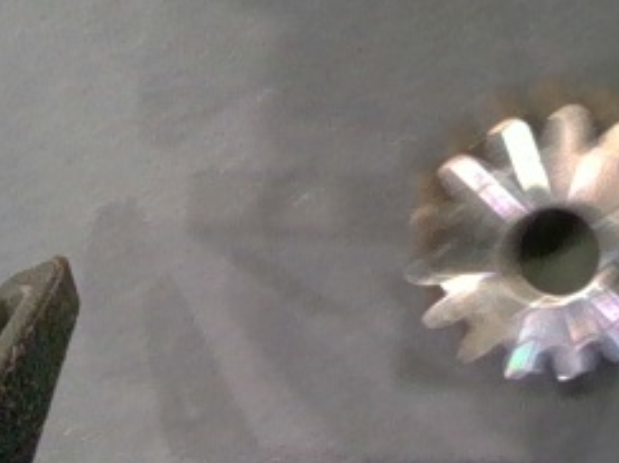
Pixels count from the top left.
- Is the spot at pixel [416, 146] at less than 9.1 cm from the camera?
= no
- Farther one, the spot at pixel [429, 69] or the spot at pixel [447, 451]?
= spot at pixel [447, 451]
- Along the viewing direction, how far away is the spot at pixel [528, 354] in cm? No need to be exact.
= 13
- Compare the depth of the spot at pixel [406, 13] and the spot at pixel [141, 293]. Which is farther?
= spot at pixel [141, 293]
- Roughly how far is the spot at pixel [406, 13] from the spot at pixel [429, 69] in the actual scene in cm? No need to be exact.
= 1
